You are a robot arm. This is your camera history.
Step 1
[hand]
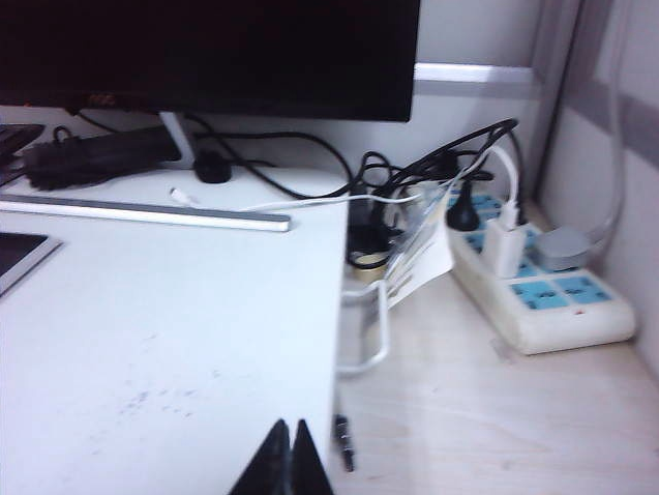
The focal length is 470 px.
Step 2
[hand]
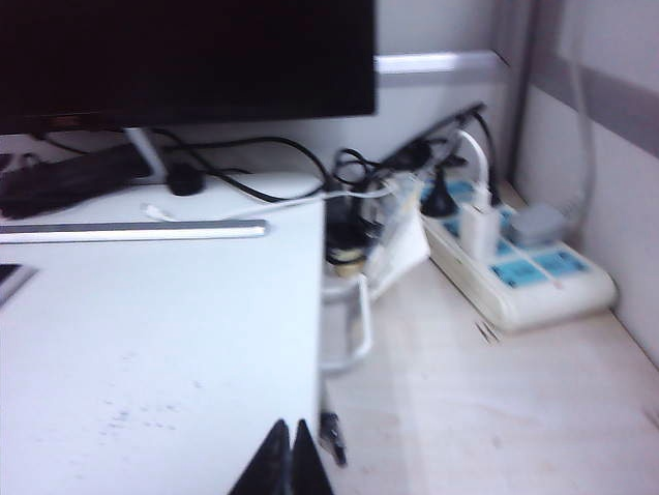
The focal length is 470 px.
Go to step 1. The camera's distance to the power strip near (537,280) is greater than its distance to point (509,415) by 0.077 meters.
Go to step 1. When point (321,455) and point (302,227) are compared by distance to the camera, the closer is point (321,455).
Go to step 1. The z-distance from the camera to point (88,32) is 0.395 meters.
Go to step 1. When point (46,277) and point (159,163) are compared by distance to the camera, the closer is point (46,277).
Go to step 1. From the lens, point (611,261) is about 0.417 meters away.
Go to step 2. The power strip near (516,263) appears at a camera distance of 0.385 meters.
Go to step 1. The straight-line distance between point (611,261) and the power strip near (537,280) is 0.086 meters.
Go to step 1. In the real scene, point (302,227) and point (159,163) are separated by 0.201 meters, point to point.
